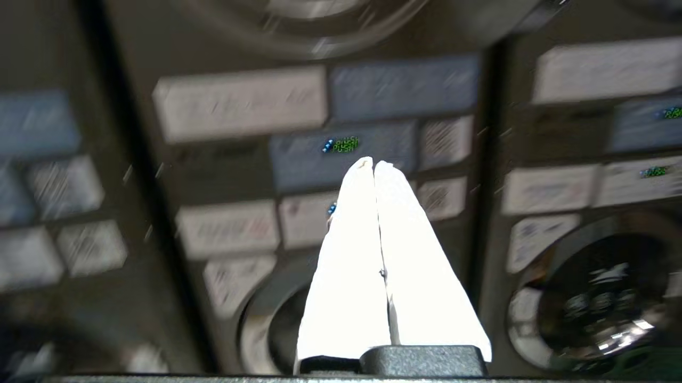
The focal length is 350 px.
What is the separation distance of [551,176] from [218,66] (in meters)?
0.721

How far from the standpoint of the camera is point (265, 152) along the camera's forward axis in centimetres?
66.2

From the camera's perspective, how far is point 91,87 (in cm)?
59.7

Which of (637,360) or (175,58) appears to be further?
(637,360)

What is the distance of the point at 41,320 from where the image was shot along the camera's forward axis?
2.467 feet

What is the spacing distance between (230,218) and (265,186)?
10.3cm

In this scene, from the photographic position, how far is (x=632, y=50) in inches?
25.99

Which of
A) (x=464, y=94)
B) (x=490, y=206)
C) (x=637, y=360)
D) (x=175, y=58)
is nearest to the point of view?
(x=175, y=58)

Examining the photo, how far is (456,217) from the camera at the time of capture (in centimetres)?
81.7

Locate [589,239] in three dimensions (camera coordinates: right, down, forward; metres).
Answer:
(0.618, 0.112, 0.861)

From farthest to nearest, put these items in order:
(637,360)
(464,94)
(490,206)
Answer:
(637,360)
(490,206)
(464,94)

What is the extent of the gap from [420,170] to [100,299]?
29.27 inches

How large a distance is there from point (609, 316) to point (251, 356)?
3.311 feet

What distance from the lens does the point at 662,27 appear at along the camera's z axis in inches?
25.46

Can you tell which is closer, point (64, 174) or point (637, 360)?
point (64, 174)

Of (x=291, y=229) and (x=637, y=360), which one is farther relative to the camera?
(x=637, y=360)

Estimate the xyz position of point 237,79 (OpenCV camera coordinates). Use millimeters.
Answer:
(-178, -199, 600)

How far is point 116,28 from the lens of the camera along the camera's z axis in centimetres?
55.4

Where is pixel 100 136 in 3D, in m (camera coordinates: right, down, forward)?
(-0.433, -0.106, 0.625)

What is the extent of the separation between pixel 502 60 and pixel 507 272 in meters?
0.512

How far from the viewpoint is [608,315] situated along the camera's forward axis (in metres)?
0.993

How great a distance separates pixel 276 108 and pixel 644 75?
72.3 cm

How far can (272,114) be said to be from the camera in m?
0.633
